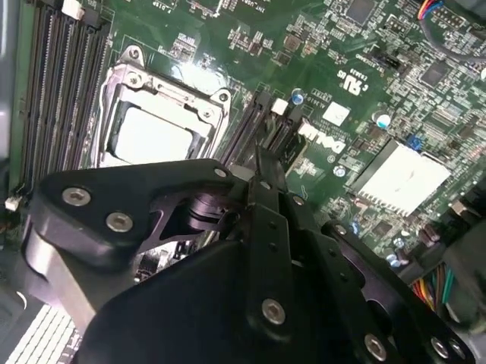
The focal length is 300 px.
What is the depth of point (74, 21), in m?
0.15
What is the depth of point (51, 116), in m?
0.19
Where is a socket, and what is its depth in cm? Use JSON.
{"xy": [163, 129], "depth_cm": 18.7}
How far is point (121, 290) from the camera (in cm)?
6.9
